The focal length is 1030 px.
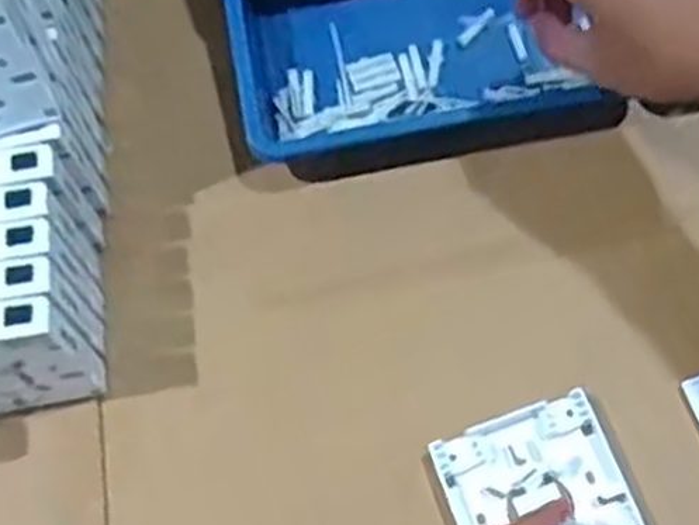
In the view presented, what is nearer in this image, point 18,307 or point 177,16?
point 18,307

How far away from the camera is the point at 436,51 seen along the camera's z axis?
2.072 ft

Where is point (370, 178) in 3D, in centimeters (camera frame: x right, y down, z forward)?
(1.3, -5.1, 62.6)

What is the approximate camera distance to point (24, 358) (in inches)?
20.83

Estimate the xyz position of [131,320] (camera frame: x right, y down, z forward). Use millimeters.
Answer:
(-120, 32, 598)

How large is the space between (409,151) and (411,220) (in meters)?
0.04

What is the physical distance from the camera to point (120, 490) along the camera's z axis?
557mm

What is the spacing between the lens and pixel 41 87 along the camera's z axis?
541 millimetres

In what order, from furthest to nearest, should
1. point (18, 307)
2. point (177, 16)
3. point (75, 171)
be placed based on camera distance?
point (177, 16) > point (75, 171) > point (18, 307)

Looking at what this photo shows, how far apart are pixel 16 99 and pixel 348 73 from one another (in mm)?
193

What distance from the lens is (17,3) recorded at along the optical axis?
0.53 metres

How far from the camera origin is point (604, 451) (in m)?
0.52

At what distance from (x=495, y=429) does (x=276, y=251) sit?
0.561 ft

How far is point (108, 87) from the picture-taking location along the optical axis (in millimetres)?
669

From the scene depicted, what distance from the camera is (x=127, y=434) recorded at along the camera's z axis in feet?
1.86

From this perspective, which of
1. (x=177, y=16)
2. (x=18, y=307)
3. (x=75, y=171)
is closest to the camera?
(x=18, y=307)

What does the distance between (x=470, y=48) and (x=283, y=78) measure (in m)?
0.12

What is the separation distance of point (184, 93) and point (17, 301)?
0.20 meters

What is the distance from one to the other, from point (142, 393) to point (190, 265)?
78 millimetres

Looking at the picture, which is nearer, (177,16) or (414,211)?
(414,211)

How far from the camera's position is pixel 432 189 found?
2.050 feet

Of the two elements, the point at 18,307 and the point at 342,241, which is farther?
the point at 342,241

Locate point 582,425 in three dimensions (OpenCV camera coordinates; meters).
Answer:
(0.122, 0.085, 0.532)
